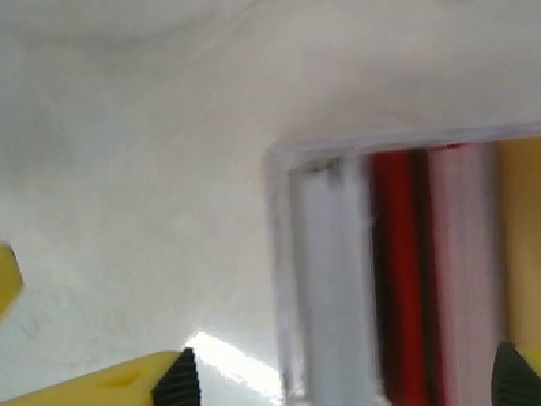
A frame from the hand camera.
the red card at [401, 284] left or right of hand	right
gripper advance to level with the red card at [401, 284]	5.5 centimetres
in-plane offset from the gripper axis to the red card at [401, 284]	1.6 centimetres right, 2.2 centimetres down
